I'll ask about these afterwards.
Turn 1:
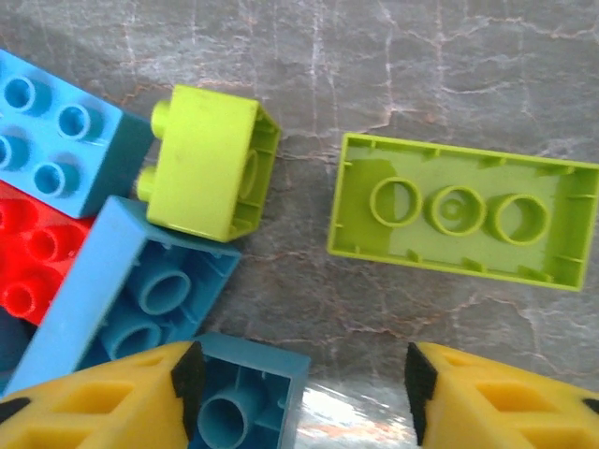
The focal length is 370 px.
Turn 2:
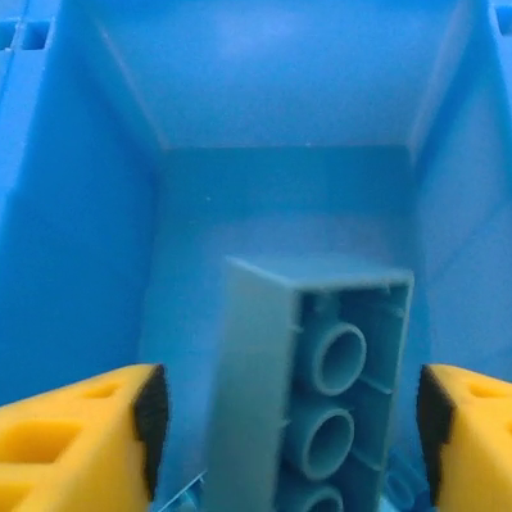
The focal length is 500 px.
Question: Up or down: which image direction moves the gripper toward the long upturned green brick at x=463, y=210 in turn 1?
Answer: Up

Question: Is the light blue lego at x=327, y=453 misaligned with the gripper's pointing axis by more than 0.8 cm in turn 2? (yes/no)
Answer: Yes

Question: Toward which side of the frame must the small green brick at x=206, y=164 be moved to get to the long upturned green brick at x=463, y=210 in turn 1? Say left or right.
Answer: Right

